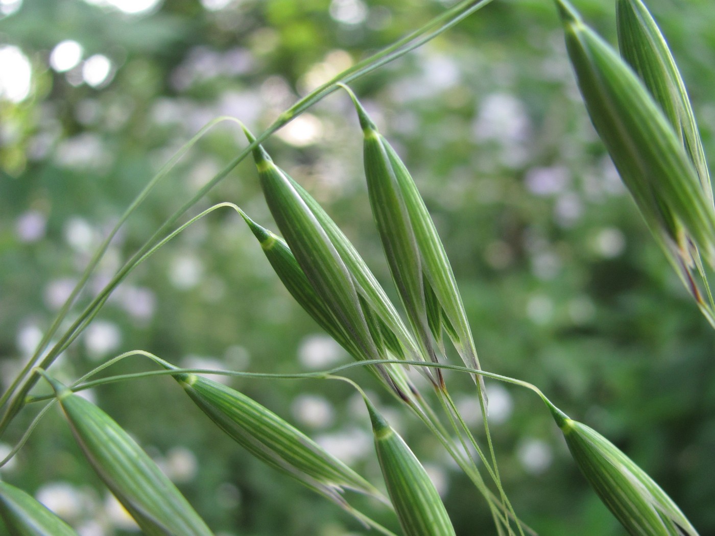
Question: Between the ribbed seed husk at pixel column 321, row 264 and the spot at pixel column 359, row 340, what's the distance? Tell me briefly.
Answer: I get 0.7 cm.

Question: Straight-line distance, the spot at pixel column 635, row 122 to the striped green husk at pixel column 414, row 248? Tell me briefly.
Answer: Roughly 1.9 cm.

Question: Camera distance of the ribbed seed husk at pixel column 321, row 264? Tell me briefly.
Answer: Maybe 7.4 cm.

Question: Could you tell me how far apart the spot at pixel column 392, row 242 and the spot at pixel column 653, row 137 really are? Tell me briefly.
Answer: Just about 2.1 cm.

